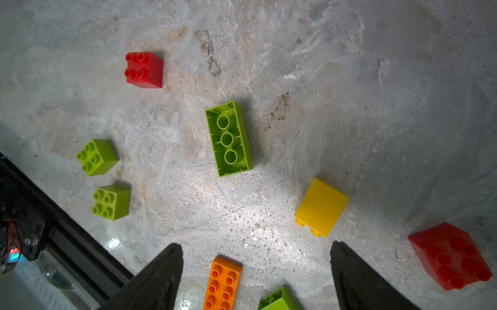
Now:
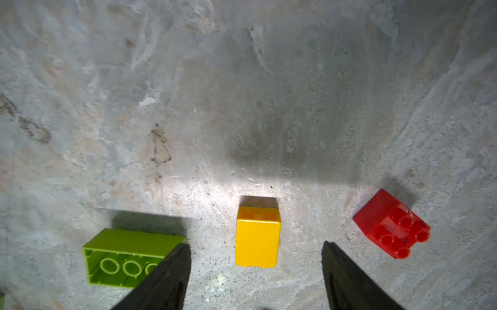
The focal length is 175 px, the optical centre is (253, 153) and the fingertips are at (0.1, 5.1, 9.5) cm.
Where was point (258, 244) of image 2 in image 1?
[321, 208]
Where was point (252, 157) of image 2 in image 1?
[342, 143]
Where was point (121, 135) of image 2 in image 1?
[261, 90]
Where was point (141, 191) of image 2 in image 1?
[251, 131]
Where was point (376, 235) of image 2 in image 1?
[427, 260]
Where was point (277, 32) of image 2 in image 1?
[400, 67]
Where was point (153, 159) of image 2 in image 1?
[272, 114]
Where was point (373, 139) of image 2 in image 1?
[452, 174]
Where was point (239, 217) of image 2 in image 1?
[311, 184]
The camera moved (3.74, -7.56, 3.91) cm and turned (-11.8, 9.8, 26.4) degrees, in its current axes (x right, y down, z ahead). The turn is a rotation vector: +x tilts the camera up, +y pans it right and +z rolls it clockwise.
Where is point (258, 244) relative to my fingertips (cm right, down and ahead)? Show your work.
In image 1: (321, 208)
Lens distortion: small
With the camera's turn undone = (321, 208) rotated by (11.8, -9.8, -26.4) degrees = (296, 143)
Shift in y = 143 − 244 = -101 px
Pixels from centre = 143 − 153 = -10 px
Depth = (focal length × move down − pixels from centre × move ahead) / shift = (175 × (-7.56) − (-10) × 3.91) / (-101) = (-1323 − (-39.1)) / (-101) = -1283.9 / (-101) = 12.7 cm
Right of the camera ≈ 0.4 cm
Down from the camera ≈ 6.2 cm
Offset = (right, down, depth) − fingertips = (0.4, 6.2, 12.7) − (0.1, 5.1, 9.5) = (0.3, 1.1, 3.2) cm
Between the fingers? no
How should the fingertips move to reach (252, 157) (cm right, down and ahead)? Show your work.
In image 1: (342, 143)
Lens distortion: small
With the camera's turn undone = (342, 143) rotated by (11.8, -9.8, -26.4) degrees = (290, 77)
Shift in y = 77 − 157 = -80 px
Pixels from centre = 77 − 153 = -76 px
Depth = (focal length × move down − pixels from centre × move ahead) / shift = (175 × (-7.56) − (-76) × 3.91) / (-80) = (-1323 − (-297.16)) / (-80) = -1025.84 / (-80) = 12.8 cm
Right of the camera = (x − centre x) × depth / focal length = (252 − 253) × 12.8 / 175 = -0.1 cm
Down from the camera = (y − centre y) × depth / focal length = (157 − 153) × 12.8 / 175 = 0.3 cm
Offset = (right, down, depth) − fingertips = (-0.1, 0.3, 12.8) − (0.1, 5.1, 9.5) = (-0.2, -4.8, 3.3) cm
Between the fingers? no
